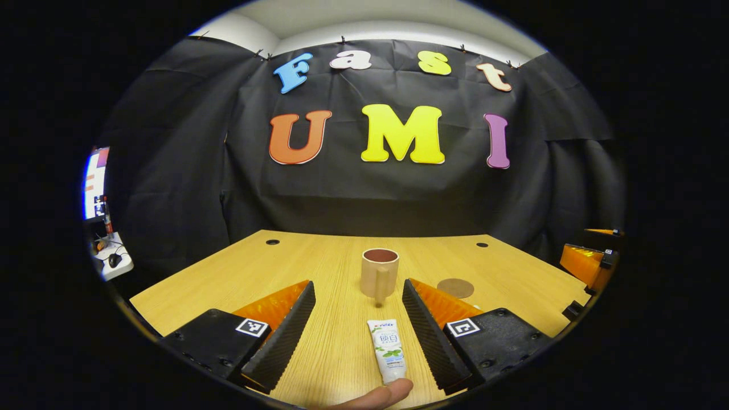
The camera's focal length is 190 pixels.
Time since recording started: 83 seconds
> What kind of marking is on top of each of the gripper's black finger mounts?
A black-and-white square marker tag
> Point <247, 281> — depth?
about 0.330 m
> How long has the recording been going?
83 seconds
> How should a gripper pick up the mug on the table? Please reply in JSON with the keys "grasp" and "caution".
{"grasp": "Close the jaws gently around the sides of the body, or take hold of the handle", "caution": "Keep it upright and avoid squeezing too hard"}
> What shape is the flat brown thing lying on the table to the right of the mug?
Round, like a disc
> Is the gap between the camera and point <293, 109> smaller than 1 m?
yes
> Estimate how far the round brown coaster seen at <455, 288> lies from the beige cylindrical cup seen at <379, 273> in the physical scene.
about 0.202 m
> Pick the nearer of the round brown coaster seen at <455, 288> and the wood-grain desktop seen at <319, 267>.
the round brown coaster
